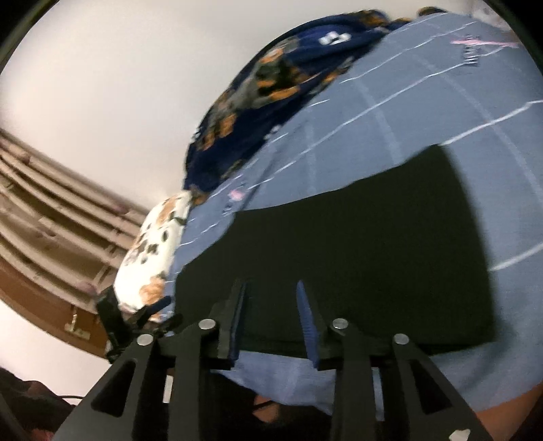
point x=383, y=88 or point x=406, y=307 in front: point x=406, y=307
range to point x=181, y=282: 480 millimeters
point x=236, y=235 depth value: 360 millimeters
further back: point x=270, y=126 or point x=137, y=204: point x=137, y=204
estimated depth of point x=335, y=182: 242 millimeters
